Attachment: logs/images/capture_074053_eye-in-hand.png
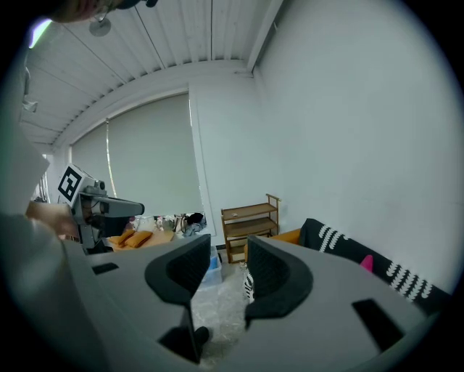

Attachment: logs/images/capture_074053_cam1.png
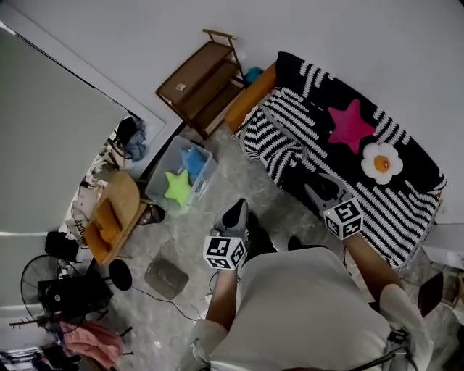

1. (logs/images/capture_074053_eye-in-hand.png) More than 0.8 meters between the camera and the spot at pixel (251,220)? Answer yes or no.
Yes.
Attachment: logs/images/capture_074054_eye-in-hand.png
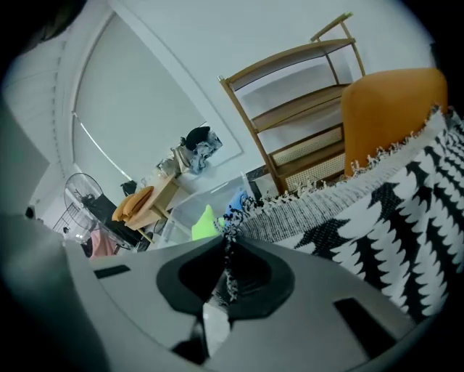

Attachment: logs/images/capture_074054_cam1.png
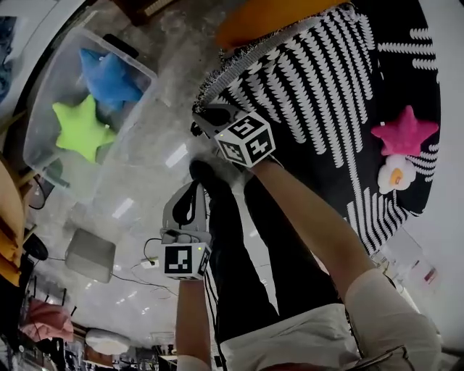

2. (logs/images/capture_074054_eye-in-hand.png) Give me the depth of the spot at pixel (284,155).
~0.78 meters.
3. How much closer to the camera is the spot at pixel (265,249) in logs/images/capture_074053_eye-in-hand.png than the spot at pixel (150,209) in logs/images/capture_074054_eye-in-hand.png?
0.60 meters.
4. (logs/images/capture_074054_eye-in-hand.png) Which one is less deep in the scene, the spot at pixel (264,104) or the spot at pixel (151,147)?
The spot at pixel (264,104).
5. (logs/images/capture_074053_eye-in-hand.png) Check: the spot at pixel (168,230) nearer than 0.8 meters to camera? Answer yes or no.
No.
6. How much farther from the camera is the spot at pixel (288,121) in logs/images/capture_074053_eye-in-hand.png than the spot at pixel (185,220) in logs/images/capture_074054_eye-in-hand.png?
0.19 meters.
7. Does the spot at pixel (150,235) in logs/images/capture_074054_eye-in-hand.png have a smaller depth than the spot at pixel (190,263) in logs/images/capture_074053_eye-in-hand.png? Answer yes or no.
No.
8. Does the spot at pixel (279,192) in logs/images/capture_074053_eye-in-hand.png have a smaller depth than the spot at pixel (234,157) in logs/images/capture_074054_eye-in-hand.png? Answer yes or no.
No.
